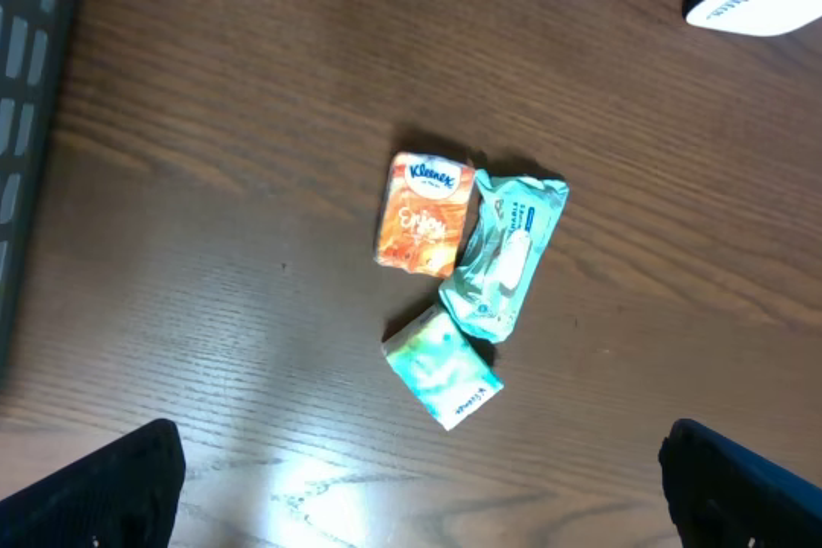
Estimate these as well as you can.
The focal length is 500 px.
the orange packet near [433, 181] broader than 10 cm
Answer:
No.
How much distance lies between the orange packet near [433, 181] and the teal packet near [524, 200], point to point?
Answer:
6 cm.
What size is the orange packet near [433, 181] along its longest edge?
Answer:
7 cm.
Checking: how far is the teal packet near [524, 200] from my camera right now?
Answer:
32 cm.
